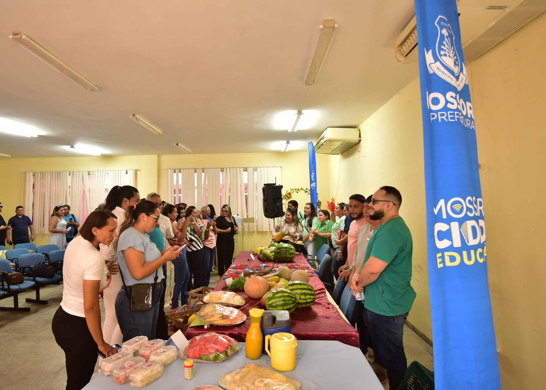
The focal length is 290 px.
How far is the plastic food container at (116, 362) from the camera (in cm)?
140.9
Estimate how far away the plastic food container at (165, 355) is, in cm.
147.3
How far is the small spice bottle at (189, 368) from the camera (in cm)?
134.3
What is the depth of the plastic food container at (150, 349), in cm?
153.0
